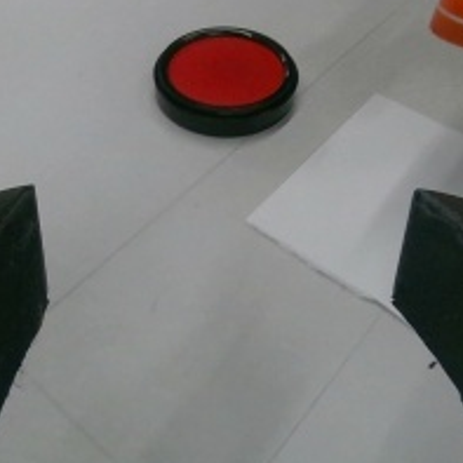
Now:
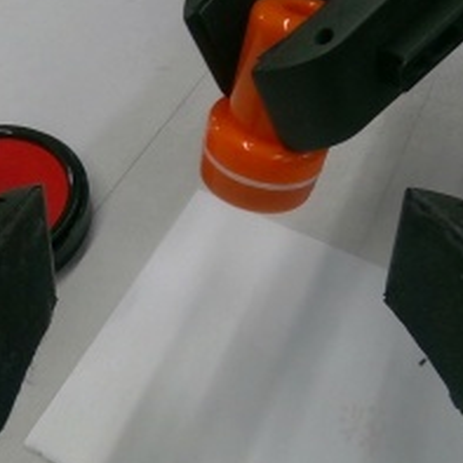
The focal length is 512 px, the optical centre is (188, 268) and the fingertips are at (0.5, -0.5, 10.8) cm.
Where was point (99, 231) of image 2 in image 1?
[298, 110]
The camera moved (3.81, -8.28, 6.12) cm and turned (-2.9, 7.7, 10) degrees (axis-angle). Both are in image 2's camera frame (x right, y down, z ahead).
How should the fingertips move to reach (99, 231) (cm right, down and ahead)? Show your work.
Match in image 1: (298, 110)
Lens distortion: small
Without the rotation = (298, 110) rotated by (2.9, -7.7, -10) degrees = (198, 73)
Disparity in y = 73 - 231 = -158 px
Pixels from centre = 73 - 268 = -195 px
Depth = (focal length * move down - pixels from centre * move ahead) / disparity = (512 * (-8.28) - (-195) * 6.12) / (-158) = (-4239.36 - (-1193.4)) / (-158) = -3045.96 / (-158) = 19.3 cm
Right of the camera = (x - centre x) * depth / focal length = (99 - 188) * 19.3 / 512 = -3.4 cm
Down from the camera = (y - centre y) * depth / focal length = (231 - 268) * 19.3 / 512 = -1.4 cm
Offset = (right, down, depth) - fingertips = (-3.4, -1.4, 19.3) - (0.5, -0.5, 10.8) = (-3.9, -0.9, 8.5) cm
Between the fingers? no
